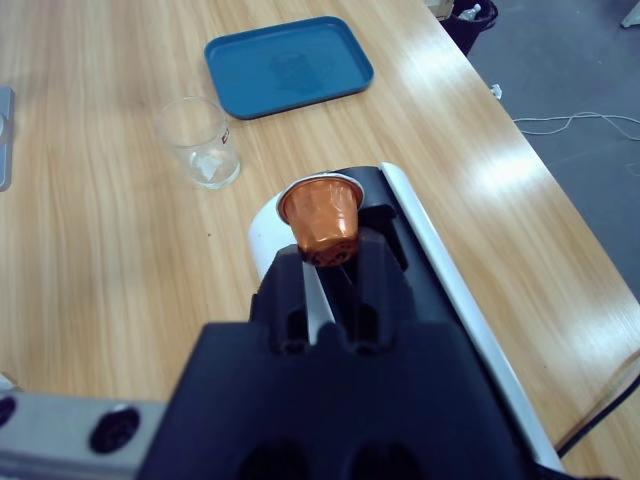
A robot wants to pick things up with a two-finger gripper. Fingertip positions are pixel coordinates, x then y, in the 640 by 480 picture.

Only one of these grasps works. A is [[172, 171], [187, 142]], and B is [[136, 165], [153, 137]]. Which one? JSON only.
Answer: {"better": "A", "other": "misses"}

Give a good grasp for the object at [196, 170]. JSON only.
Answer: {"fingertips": [[173, 169], [187, 144]]}

